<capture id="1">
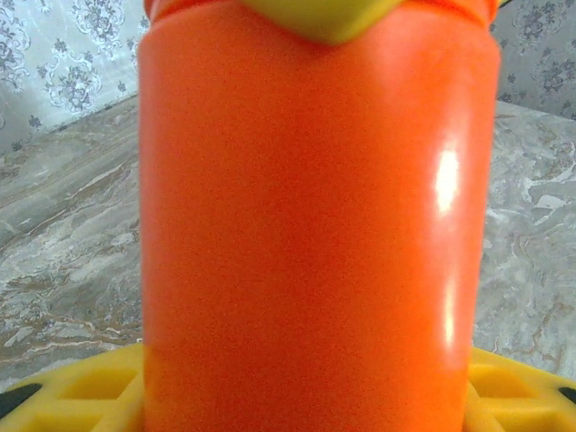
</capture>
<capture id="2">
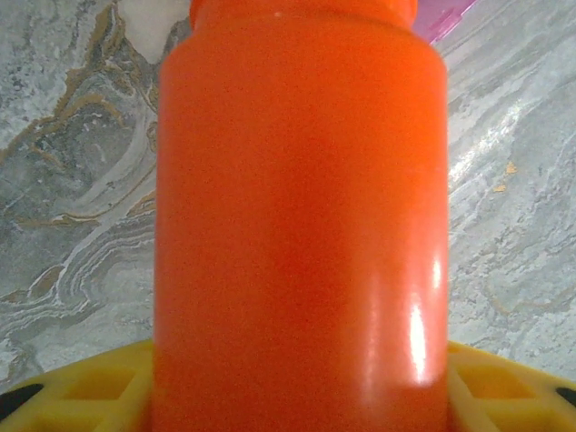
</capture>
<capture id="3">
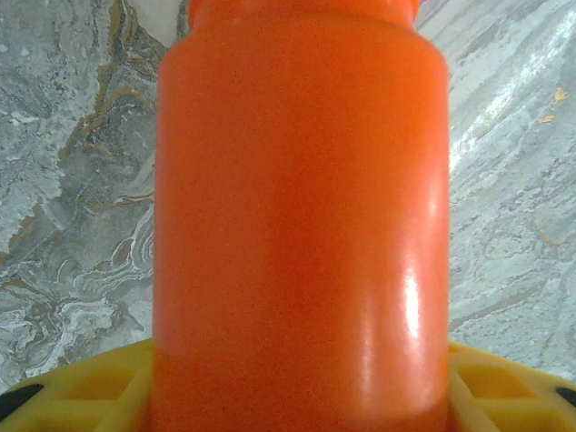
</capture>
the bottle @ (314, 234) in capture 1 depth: 2 inches.
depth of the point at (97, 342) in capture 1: 9 inches.
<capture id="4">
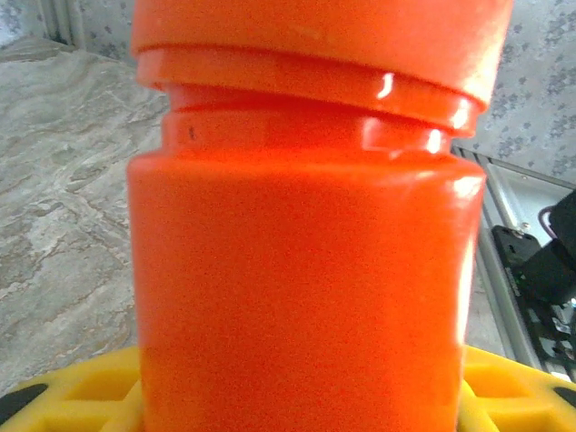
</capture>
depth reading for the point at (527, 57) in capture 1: 21 inches.
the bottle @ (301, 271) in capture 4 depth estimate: 2 inches.
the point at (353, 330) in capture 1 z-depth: 2 inches.
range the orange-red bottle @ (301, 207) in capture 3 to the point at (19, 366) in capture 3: 8 inches.
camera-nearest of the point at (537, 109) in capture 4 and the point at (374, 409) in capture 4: The point at (374, 409) in capture 4.
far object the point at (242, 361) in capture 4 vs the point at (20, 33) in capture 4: The point at (20, 33) in capture 4.
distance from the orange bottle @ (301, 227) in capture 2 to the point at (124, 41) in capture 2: 4 inches.
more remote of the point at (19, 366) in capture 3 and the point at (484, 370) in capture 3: The point at (19, 366) in capture 3.
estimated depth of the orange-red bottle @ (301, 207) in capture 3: 2 inches.
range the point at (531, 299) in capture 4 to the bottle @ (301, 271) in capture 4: 19 inches.
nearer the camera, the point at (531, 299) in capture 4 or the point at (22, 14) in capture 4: The point at (531, 299) in capture 4.
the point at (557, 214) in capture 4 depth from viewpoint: 15 inches.
